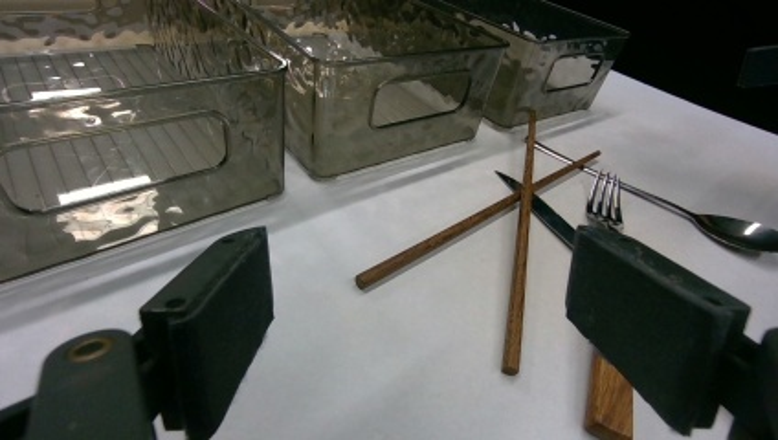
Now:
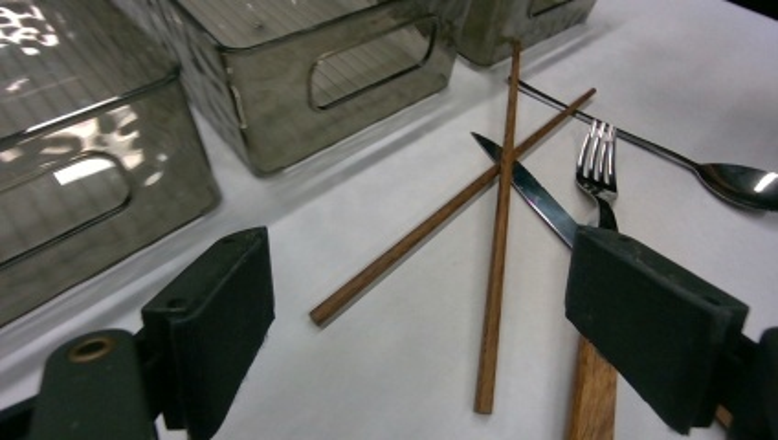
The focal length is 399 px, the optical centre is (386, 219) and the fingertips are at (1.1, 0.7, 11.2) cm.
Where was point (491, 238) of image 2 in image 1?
[514, 244]
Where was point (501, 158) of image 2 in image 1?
[521, 187]
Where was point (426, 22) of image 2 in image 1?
[464, 76]
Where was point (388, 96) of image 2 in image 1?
[426, 134]
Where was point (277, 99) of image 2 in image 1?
[346, 112]
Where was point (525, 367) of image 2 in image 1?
[548, 344]
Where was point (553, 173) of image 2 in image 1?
[566, 207]
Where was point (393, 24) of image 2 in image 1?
[440, 70]
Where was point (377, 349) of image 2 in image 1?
[413, 313]
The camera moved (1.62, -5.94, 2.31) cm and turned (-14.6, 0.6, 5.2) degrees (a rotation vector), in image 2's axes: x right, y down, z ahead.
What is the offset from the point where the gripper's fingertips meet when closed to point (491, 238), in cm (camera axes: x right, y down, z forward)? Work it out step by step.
Same point in image 1: (514, 244)
Lens distortion: small
With the camera's turn undone = (514, 244) rotated by (14.6, -0.6, -5.2) degrees = (509, 130)
Parallax in y = 130 - 238 = -108 px
Pixels from centre = 130 - 219 = -89 px
Depth = (focal length × move down - pixels from centre × move ahead) / parallax = (399 × (-5.94) - (-89) × 2.31) / (-108) = (-2370.06 - (-205.59)) / (-108) = -2164.47 / (-108) = 20.0 cm
Right of the camera = (x - centre x) × depth / focal length = (491 - 386) × 20.0 / 399 = 5.3 cm
Down from the camera = (y - centre y) × depth / focal length = (238 - 219) × 20.0 / 399 = 1.0 cm
From the fingertips = (right, down, depth) - fingertips = (5.3, 1.0, 20.0) - (1.1, 0.7, 11.2) = (4.2, 0.3, 8.8) cm
Would the fingertips close on that exact spot? no
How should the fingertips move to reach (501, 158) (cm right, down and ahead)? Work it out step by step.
Same point in image 1: (521, 187)
Lens distortion: small
With the camera's turn undone = (521, 187) rotated by (14.6, -0.6, -5.2) degrees = (516, 68)
Parallax in y = 68 - 158 = -90 px
Pixels from centre = 68 - 219 = -151 px
Depth = (focal length × move down - pixels from centre × move ahead) / parallax = (399 × (-5.94) - (-151) × 2.31) / (-90) = (-2370.06 - (-348.81)) / (-90) = -2021.25 / (-90) = 22.5 cm
Right of the camera = (x - centre x) × depth / focal length = (501 - 386) × 22.5 / 399 = 6.5 cm
Down from the camera = (y - centre y) × depth / focal length = (158 - 219) × 22.5 / 399 = -3.4 cm
From the fingertips = (right, down, depth) - fingertips = (6.5, -3.4, 22.5) - (1.1, 0.7, 11.2) = (5.4, -4.1, 11.3) cm
Would the fingertips close on that exact spot? no
